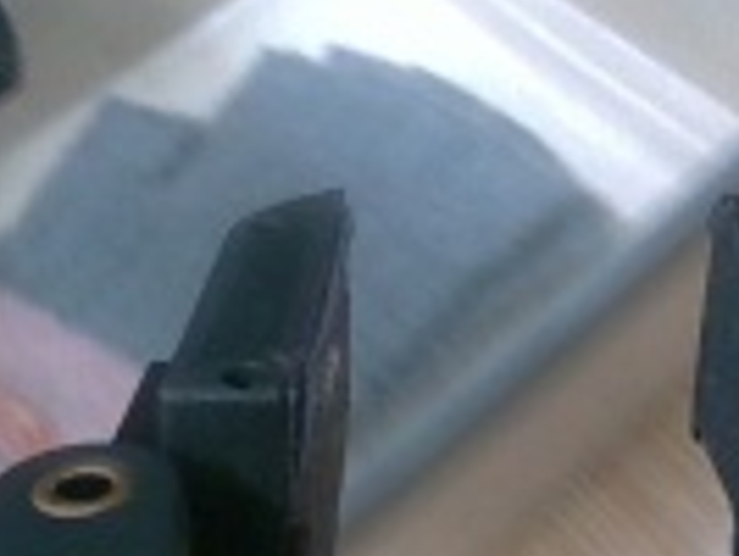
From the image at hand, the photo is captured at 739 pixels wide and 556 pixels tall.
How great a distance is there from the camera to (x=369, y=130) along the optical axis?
0.962 ft

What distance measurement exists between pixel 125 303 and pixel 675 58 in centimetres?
14.9

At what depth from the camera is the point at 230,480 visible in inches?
2.90

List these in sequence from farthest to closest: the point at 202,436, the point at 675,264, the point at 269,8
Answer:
the point at 269,8, the point at 675,264, the point at 202,436

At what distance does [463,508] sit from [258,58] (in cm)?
15.0

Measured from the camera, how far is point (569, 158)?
0.986ft

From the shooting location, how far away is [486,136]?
29.5 cm

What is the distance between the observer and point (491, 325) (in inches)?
10.74

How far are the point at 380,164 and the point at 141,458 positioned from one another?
8.67 inches

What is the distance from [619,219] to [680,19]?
5.2 centimetres

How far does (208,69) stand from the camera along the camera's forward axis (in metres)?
0.340

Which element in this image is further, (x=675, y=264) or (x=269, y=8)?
(x=269, y=8)

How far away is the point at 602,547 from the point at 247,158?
0.122 metres

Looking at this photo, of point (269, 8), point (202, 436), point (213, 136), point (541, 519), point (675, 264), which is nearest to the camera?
point (202, 436)

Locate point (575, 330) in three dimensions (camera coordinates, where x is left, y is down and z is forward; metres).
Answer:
(-0.031, 0.008, 0.183)

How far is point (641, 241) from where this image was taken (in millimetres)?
185

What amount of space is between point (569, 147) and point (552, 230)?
1.24 inches

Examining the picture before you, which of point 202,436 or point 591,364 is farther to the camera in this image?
point 591,364

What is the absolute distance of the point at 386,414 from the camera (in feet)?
0.870

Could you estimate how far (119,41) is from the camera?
33.6 centimetres

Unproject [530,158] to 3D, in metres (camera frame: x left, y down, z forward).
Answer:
(-0.039, -0.029, 0.292)

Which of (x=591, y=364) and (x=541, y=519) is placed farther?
(x=541, y=519)

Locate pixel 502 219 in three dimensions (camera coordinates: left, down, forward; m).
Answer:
(-0.031, -0.014, 0.281)
